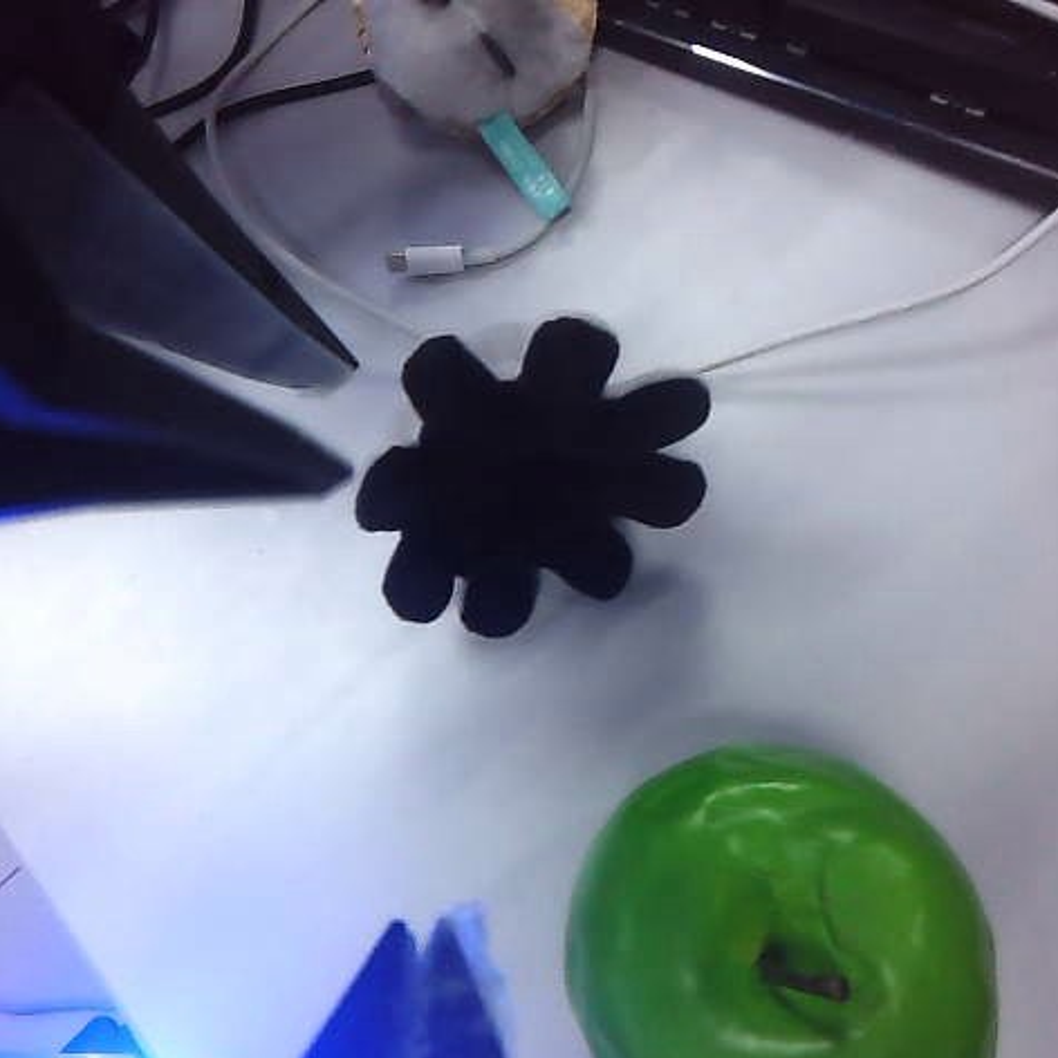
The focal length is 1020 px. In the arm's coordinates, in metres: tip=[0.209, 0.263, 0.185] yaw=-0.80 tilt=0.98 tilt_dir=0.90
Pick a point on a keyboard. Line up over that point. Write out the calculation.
Keyboard: at (976, 88)
Spot straight below the gripper: (573, 963)
Offset right in the picture ~ 0.107 m
Offset up in the picture ~ 0.222 m
Picture right, in the arm's axes = (cos(yaw), sin(yaw)) = (cos(-0.80), sin(-0.80)) = (0.697, -0.717)
Picture up, in the arm's axes = (-sin(yaw), cos(yaw)) = (0.717, 0.697)
Move = offset right * picture right + offset up * picture up = 0.107 * (0.697, -0.717) + 0.222 * (0.717, 0.697) = (0.234, 0.078) m
Target = tip + move = (0.209, 0.263) + (0.234, 0.078) = (0.443, 0.341) m
Length of the move = sqrt(0.234**2 + 0.078**2) = 0.247 m
Lined up already (within 0.02 m)? 0.247 >= 0.02, so no
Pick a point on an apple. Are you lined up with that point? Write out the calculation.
Apple: at (776, 920)
Spot straight below the gripper: (573, 963)
Offset right in the picture ~ 0.037 m
Offset up in the picture ~ 0.008 m
Picture right, in the arm's axes = (cos(yaw), sin(yaw)) = (cos(-0.80), sin(-0.80)) = (0.697, -0.717)
Picture up, in the arm's axes = (-sin(yaw), cos(yaw)) = (0.717, 0.697)
Move = offset right * picture right + offset up * picture up = 0.037 * (0.697, -0.717) + 0.008 * (0.717, 0.697) = (0.032, -0.021) m
Target = tip + move = (0.209, 0.263) + (0.032, -0.021) = (0.241, 0.242) m
Length of the move = sqrt(0.032**2 + (-0.021)**2) = 0.038 m
Lined up (within 0.02 m)? 0.038 >= 0.02, so no
